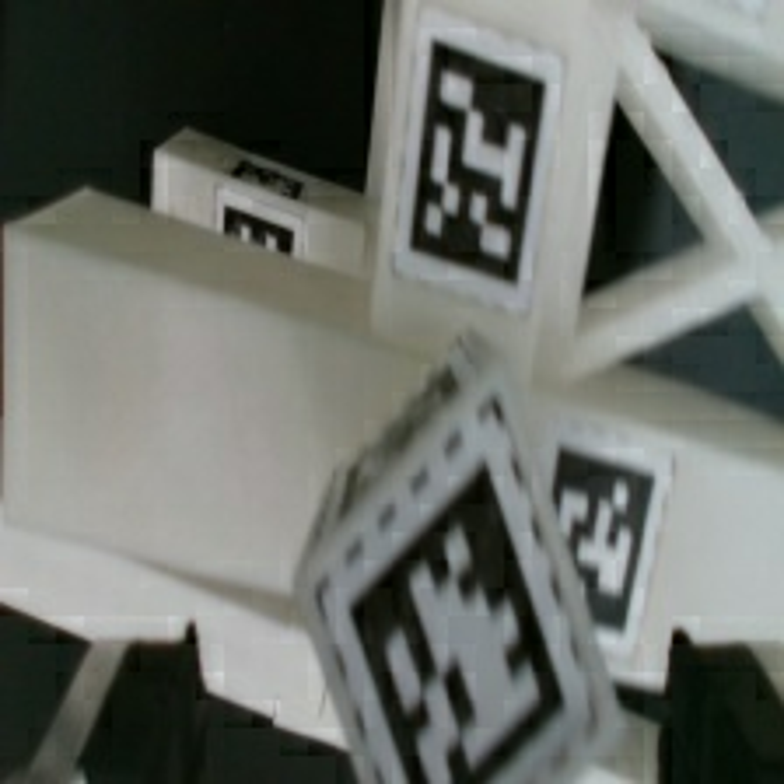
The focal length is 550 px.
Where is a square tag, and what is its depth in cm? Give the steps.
Location: (484, 103)
Opposite edges: (406, 151), (549, 170)
Size in the image = √((549 − 406)² + (170 − 151)²) = 144 px
True size ≈ 2.5 cm
Depth = focal length × true size ÷ size in the image = 550 × 2.5 ÷ 144 = 9.5 cm
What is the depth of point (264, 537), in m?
0.10
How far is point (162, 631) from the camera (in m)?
0.18
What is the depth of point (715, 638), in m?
0.11
